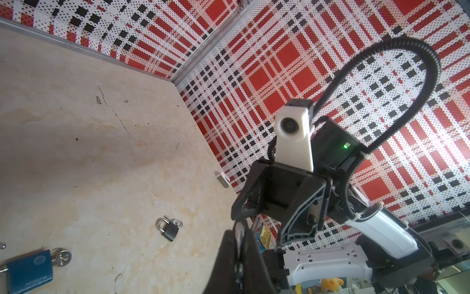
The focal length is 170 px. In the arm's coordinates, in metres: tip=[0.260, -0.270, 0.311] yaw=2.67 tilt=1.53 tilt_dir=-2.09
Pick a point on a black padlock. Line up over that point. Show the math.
Black padlock: at (170, 231)
Spot straight below the gripper: below the picture
Gap right in the picture ≈ 0.101 m
Gap up in the picture ≈ 0.184 m
Picture right, in the arm's axes = (cos(yaw), sin(yaw)) = (cos(2.67), sin(2.67)) = (-0.891, 0.454)
Picture up, in the arm's axes = (-sin(yaw), cos(yaw)) = (-0.454, -0.891)
Move = gap right · picture right + gap up · picture up = 0.101 · (-0.891, 0.454) + 0.184 · (-0.454, -0.891) = (-0.174, -0.118) m
Goal = tip + move = (0.260, -0.270) + (-0.174, -0.118) = (0.086, -0.388) m
Length of the move = √((-0.174)² + (-0.118)²) = 0.210 m
Lined up before moving (within 0.02 m)? 0.210 ≥ 0.02, so no
